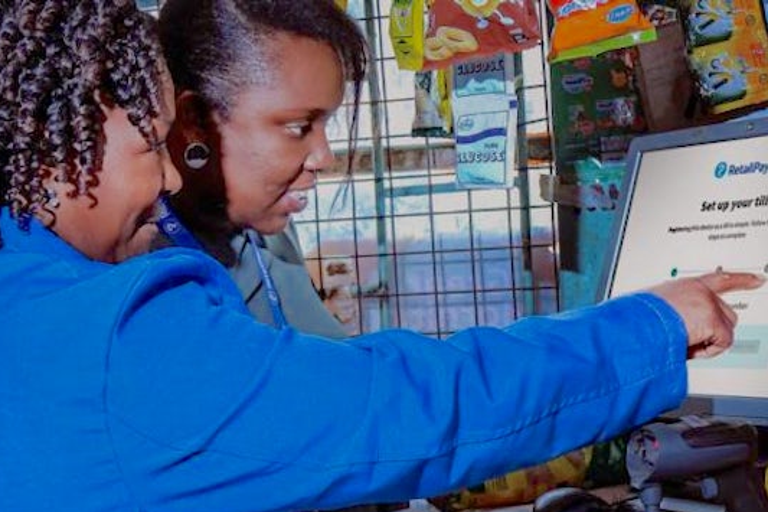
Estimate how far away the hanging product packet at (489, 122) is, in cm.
214.6
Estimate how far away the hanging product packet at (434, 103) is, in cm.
224.7
